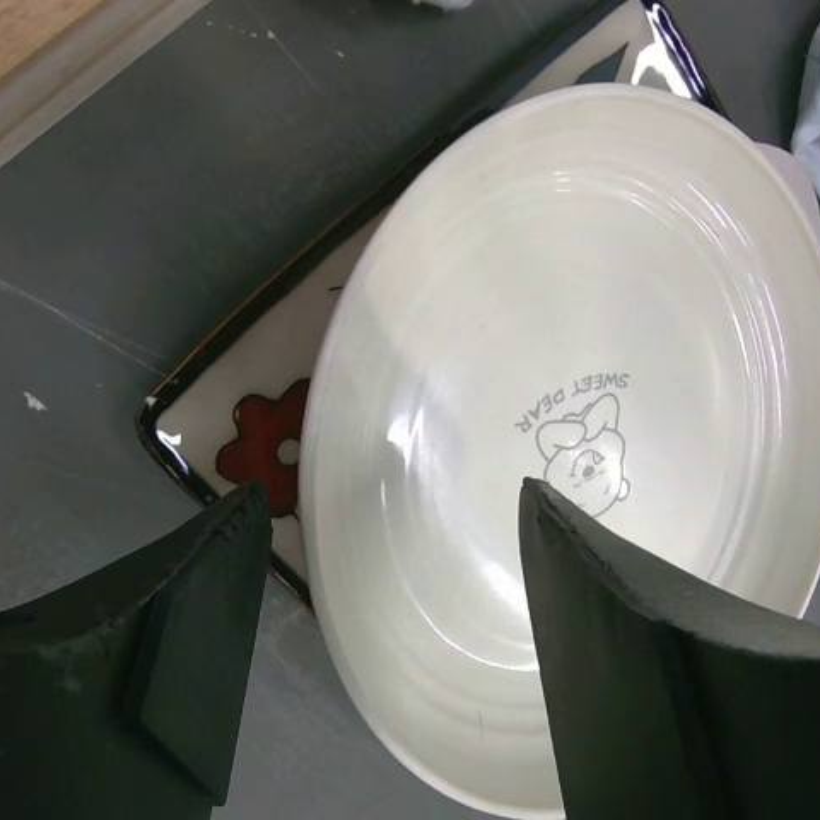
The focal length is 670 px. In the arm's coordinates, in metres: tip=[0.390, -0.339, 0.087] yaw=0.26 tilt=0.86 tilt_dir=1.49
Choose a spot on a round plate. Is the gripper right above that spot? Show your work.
Round plate: pixel (590, 306)
Where the gripper would land: (358, 478)
Error right in the image ~ 0.073 m
Error up in the image ~ 0.046 m
Image right, in the arm's axes = (cos(yaw), sin(yaw)) = (cos(0.26), sin(0.26)) = (0.966, 0.257)
Image up, in the arm's axes = (-sin(yaw), cos(yaw)) = (-0.257, 0.966)
Move = error right * image right + error up * image up = 0.073 * (0.966, 0.257) + 0.046 * (-0.257, 0.966) = (0.059, 0.063) m
Target = tip + move = (0.390, -0.339) + (0.059, 0.063) = (0.449, -0.276) m
Distance to move = sqrt(0.059**2 + 0.063**2) = 0.086 m
Lined up (within 0.02 m)? 0.086 >= 0.02, so no
